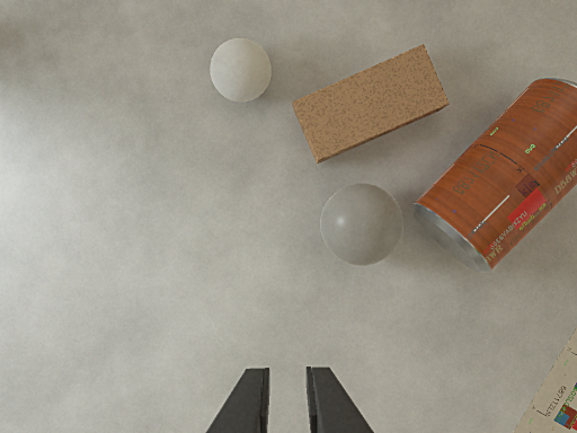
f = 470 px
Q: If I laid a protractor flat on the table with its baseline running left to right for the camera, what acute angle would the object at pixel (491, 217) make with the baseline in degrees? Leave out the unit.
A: 46
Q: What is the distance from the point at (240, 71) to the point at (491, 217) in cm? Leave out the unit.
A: 18
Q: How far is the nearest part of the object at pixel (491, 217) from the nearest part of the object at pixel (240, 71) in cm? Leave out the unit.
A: 13
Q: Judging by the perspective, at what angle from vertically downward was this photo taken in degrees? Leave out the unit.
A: 2
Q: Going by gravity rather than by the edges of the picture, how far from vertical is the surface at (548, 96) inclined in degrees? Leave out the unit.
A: 42
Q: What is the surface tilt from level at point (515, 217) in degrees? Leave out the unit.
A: 20
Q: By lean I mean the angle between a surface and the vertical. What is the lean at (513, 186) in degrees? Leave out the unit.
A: 84
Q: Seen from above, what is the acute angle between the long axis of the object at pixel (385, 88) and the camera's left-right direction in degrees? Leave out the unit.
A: 23
